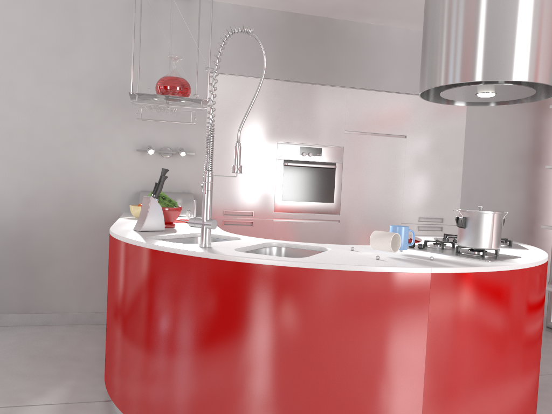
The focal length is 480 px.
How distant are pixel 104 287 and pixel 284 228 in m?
1.52

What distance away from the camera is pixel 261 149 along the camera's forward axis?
13.1 feet

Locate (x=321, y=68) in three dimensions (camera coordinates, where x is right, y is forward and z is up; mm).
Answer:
(389, 4084, 1186)

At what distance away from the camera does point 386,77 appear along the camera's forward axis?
4.23 meters

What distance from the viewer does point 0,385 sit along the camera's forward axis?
8.46 ft

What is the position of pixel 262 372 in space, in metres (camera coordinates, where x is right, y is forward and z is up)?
(-0.05, 1.74, -0.60)

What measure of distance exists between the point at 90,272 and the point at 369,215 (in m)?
2.38

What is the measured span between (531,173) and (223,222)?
3045 mm

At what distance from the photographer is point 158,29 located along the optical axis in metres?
3.74

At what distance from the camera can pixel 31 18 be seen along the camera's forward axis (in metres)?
3.52

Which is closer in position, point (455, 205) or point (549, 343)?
point (549, 343)

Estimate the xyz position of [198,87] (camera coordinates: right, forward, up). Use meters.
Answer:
(-0.62, 3.84, 0.96)

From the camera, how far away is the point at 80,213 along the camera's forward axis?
12.0 feet

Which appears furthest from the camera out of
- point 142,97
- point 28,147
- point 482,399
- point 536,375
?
point 28,147

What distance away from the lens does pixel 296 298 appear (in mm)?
1707

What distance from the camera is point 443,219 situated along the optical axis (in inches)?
175

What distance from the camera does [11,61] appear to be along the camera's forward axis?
350 centimetres

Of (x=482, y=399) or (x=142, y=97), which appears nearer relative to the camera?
(x=482, y=399)

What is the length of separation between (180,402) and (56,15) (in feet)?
9.96

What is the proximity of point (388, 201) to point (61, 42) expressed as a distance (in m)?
2.97

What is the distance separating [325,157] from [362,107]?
1.83 ft

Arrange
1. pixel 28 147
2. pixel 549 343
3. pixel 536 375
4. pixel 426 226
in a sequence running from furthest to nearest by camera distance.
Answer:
1. pixel 426 226
2. pixel 549 343
3. pixel 28 147
4. pixel 536 375
